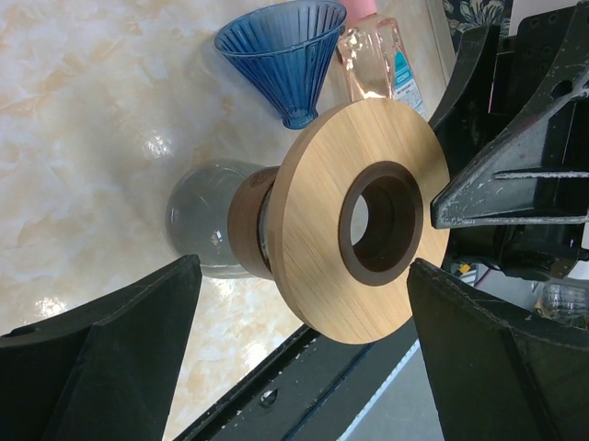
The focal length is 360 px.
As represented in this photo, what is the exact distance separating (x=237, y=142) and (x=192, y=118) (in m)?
0.040

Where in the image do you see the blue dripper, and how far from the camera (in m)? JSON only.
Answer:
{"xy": [286, 55], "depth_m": 0.233}

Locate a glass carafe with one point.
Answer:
(198, 221)

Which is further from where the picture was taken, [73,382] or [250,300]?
[250,300]

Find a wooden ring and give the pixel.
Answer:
(322, 231)

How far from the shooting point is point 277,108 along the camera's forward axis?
0.297m

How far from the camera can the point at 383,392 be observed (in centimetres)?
42.2

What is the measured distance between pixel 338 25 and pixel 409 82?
0.136 meters

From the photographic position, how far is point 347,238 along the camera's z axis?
0.528ft

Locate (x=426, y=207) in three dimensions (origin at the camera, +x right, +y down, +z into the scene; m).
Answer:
(0.068, -0.007, 0.193)

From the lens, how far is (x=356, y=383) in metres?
0.388

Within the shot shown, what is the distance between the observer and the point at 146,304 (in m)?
0.101

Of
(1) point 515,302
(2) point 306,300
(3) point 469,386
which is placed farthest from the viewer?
(1) point 515,302

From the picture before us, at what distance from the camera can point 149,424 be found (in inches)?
4.05

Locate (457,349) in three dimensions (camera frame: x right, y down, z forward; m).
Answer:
(0.045, 0.036, 0.100)

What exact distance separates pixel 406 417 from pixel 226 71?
457 mm

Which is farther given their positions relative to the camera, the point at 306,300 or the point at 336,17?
the point at 336,17

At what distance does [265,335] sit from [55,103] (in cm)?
23.0

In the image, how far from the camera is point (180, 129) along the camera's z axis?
25.7 cm

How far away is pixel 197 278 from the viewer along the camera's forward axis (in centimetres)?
14.8
